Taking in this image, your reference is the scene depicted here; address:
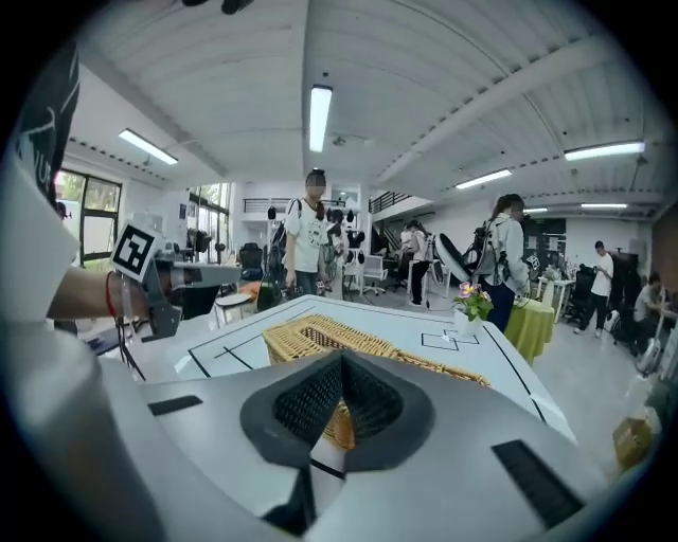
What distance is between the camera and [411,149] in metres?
2.299

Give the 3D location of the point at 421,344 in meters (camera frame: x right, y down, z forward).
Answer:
(0.212, 0.195, 0.380)

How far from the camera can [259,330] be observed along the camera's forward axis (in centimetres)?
42.5

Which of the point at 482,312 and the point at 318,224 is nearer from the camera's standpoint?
the point at 482,312

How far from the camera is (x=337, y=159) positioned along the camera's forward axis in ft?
9.908

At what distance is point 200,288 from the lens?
8.28 inches

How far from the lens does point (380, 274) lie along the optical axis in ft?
11.491

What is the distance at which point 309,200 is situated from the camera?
1.243 meters

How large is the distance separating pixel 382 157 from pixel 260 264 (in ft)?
11.722

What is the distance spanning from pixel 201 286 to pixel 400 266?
420.6 cm

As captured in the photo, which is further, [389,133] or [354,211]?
[354,211]

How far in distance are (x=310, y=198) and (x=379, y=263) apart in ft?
8.318

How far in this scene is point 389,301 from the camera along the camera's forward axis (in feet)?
10.739

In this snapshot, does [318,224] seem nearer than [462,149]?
Yes

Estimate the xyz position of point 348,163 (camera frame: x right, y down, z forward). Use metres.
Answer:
(0.140, -2.439, 3.191)

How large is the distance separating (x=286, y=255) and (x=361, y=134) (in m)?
2.505

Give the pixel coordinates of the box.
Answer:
[317, 337]

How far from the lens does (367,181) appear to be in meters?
3.725
